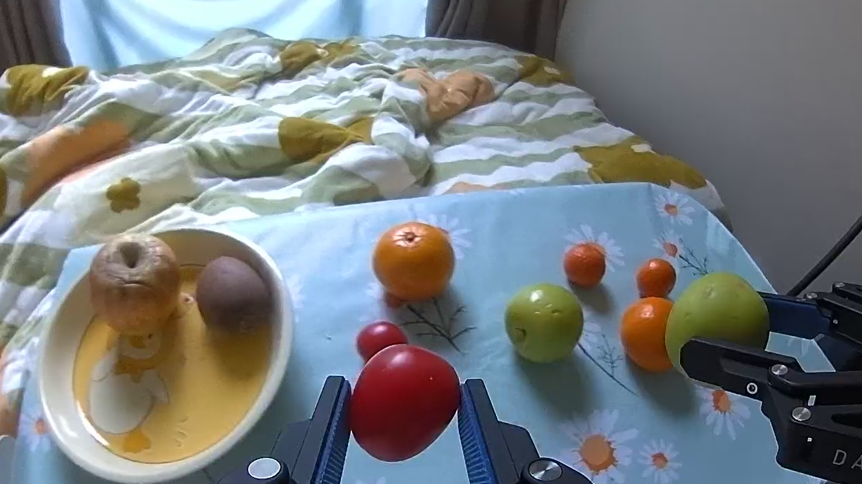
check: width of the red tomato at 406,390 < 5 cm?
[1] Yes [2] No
1
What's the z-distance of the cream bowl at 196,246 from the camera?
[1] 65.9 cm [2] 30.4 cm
2
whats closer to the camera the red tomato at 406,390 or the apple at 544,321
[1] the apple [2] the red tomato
2
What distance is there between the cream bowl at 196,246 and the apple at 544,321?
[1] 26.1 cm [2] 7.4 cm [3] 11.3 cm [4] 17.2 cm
1
